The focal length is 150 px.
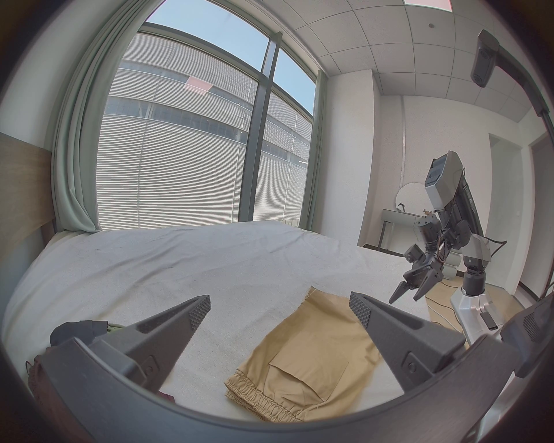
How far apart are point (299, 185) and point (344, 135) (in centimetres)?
101.0

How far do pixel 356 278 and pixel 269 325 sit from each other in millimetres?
457

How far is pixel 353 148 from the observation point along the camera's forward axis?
1823mm

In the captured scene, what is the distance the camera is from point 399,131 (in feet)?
6.18

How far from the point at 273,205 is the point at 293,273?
1.36m

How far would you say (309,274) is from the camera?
0.61m

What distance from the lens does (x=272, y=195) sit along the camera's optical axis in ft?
6.05

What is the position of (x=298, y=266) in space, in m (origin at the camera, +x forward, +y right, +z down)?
(0.674, 0.099, 0.205)

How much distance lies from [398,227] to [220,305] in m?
2.74

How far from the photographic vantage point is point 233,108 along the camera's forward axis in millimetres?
1249

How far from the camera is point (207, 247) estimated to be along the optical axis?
2.410ft

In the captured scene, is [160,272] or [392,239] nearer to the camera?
[160,272]

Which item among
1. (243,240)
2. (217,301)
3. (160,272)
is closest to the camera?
(217,301)

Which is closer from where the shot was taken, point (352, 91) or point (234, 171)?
point (234, 171)

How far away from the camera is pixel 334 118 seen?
1.92 m

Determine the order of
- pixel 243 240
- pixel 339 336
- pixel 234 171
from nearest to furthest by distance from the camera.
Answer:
pixel 339 336 < pixel 243 240 < pixel 234 171

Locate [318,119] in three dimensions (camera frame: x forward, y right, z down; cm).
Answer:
(193.5, 61.9, -153.2)

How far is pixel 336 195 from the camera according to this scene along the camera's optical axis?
2024 millimetres

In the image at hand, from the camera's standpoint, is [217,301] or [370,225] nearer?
[217,301]

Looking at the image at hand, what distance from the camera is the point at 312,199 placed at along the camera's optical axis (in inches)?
84.23

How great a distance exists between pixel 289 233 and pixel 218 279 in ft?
2.87

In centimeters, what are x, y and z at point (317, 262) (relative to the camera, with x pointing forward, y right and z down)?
(73.6, 20.8, 20.8)

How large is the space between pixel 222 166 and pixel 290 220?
48.54 inches
